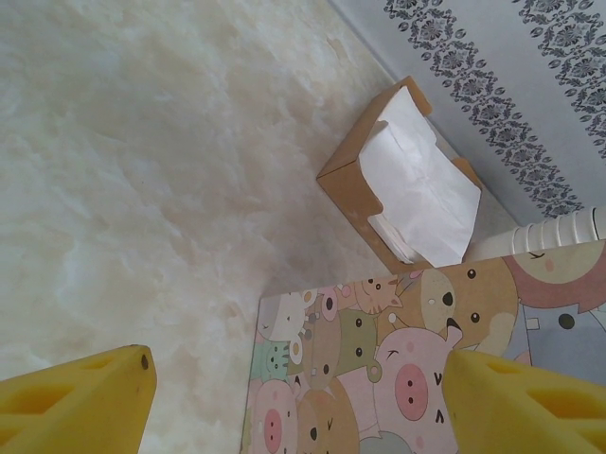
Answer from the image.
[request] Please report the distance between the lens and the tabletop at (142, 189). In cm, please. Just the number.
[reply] 28.9
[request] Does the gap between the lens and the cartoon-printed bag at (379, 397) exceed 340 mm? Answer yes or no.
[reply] No.
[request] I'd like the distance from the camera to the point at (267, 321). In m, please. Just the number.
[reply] 0.314
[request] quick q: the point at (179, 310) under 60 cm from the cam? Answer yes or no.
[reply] Yes.
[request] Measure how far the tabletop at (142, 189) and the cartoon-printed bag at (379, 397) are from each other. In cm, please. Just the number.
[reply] 22.3
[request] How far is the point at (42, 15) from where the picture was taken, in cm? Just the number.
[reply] 27.1
